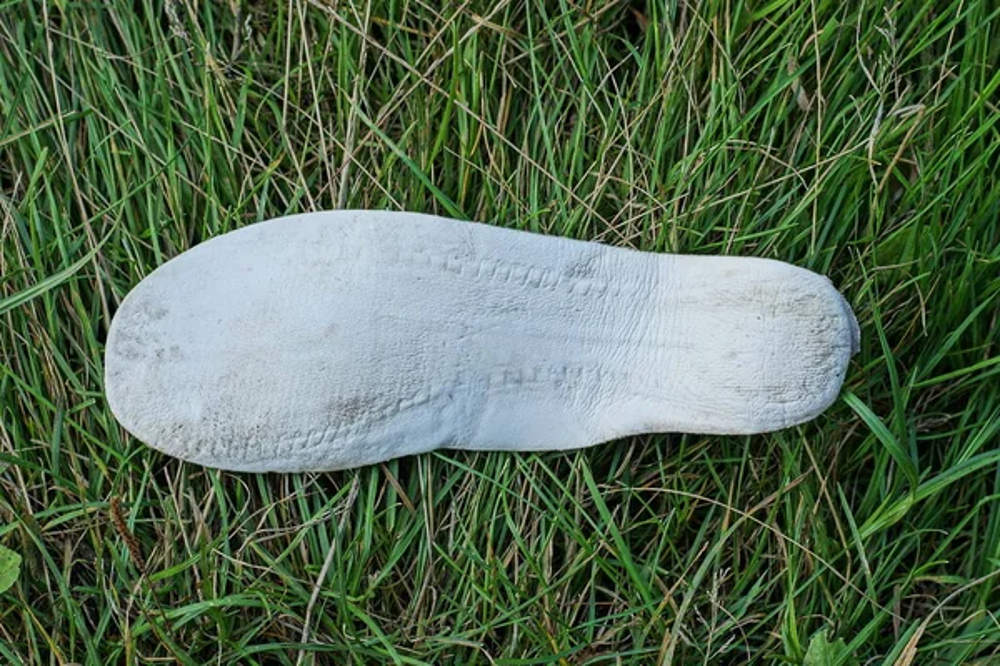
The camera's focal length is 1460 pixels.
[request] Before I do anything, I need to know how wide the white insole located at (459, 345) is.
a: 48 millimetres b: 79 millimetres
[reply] b: 79 millimetres
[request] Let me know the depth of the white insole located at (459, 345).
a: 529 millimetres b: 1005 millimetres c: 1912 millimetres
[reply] a: 529 millimetres
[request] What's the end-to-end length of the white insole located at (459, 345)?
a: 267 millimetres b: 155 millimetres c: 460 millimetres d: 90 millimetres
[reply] a: 267 millimetres
